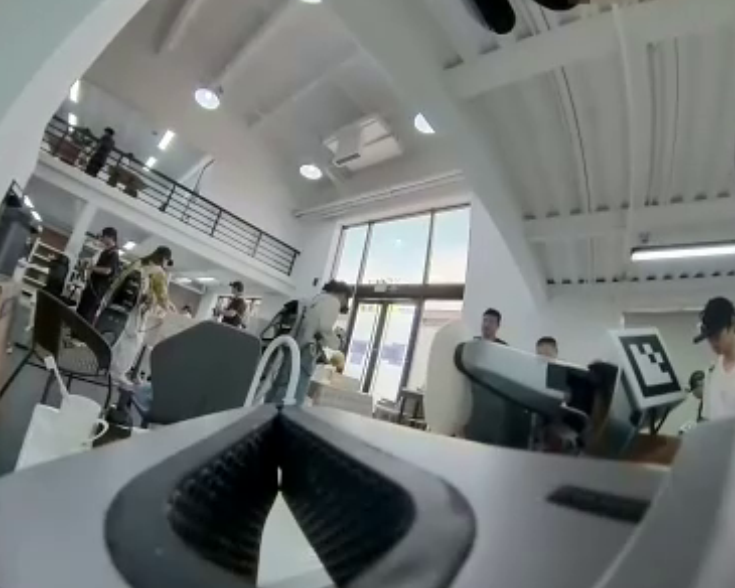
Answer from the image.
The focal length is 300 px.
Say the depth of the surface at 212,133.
About 5232mm.

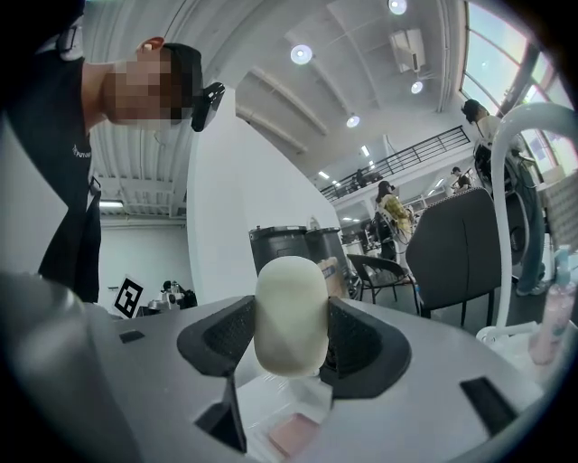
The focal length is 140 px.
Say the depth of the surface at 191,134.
About 1189mm.

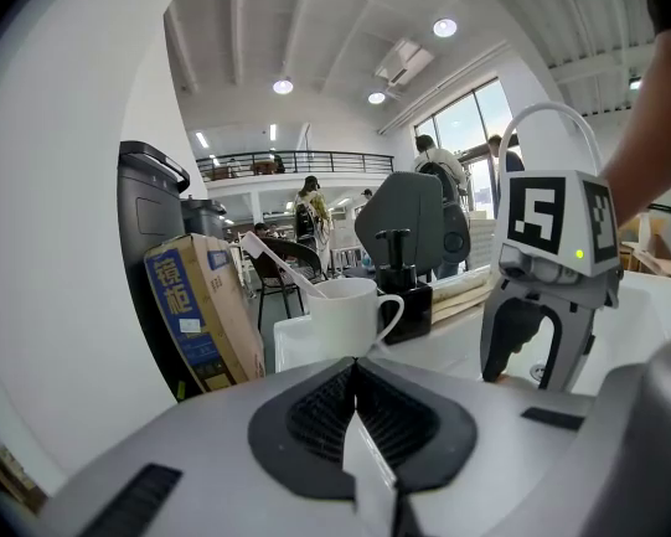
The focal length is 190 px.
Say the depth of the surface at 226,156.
About 4482mm.

